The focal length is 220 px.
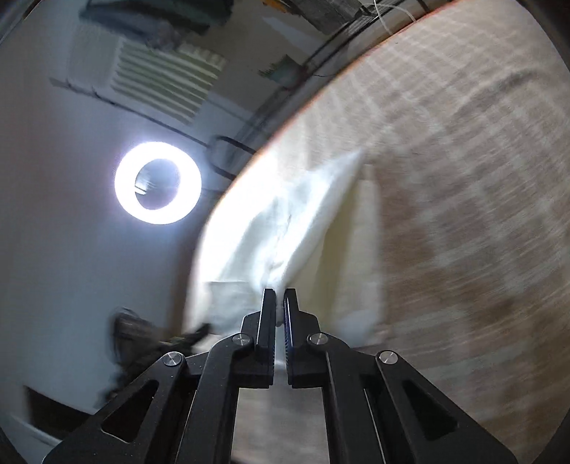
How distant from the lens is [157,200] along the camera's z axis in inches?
24.29

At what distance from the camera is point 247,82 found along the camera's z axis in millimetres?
1137

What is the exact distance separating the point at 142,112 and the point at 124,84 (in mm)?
205

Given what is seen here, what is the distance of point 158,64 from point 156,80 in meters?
0.090

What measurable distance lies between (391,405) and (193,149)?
1347 mm

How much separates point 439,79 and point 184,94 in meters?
1.039

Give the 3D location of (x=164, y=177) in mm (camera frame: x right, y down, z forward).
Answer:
(-364, -169, 598)

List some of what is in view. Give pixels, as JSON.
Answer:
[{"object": "ring light", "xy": [158, 183]}, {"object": "white garment", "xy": [302, 228]}]

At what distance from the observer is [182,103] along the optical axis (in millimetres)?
876

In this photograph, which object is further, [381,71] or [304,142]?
[304,142]

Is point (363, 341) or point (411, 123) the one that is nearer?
point (363, 341)

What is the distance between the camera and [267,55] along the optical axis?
98.8cm

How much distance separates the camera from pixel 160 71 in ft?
2.305

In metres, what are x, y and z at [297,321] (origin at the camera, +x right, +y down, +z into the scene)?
(0.006, 0.040, 0.095)

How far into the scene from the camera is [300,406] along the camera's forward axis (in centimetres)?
19.3

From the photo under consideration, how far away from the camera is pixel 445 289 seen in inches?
5.48

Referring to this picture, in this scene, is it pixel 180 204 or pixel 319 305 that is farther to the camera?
pixel 180 204

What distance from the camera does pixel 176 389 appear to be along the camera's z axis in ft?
0.172
